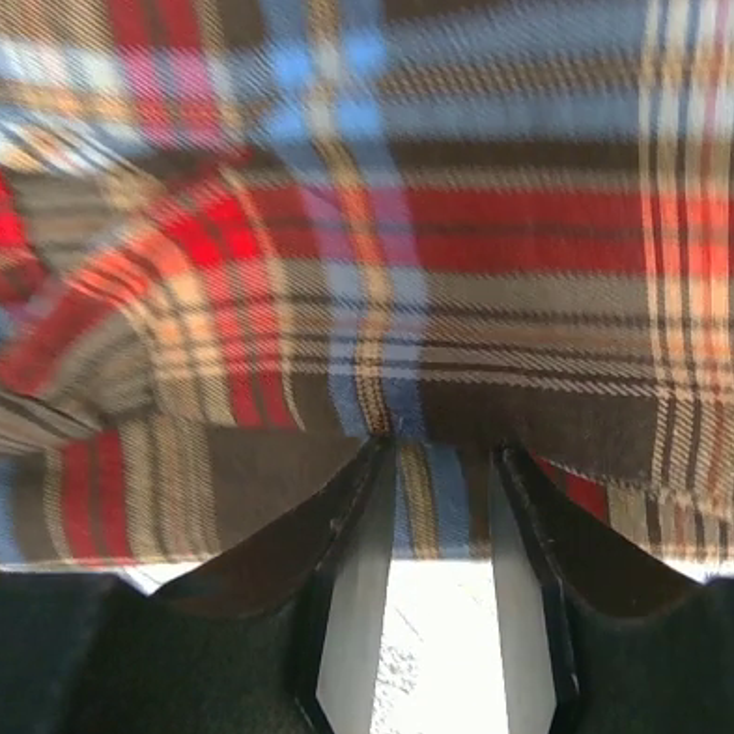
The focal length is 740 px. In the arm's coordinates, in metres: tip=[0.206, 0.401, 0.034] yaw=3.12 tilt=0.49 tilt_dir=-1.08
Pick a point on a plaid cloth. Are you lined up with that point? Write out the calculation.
Plaid cloth: pixel (656, 189)
Where the gripper would land: (449, 430)
Offset right in the picture ≈ 0.036 m
Offset up in the picture ≈ 0.053 m
Picture right, in the arm's axes = (cos(yaw), sin(yaw)) = (cos(3.12), sin(3.12)) = (-1.000, 0.022)
Picture up, in the arm's axes = (-sin(yaw), cos(yaw)) = (-0.022, -1.000)
Move = offset right · picture right + offset up · picture up = 0.036 · (-1.000, 0.022) + 0.053 · (-0.022, -1.000) = (-0.037, -0.052) m
New position = tip + move = (0.206, 0.401) + (-0.037, -0.052) = (0.169, 0.349) m
Distance to move = √((-0.037)² + (-0.052)²) = 0.064 m
Lined up (within 0.02 m)? 0.064 ≥ 0.02, so no
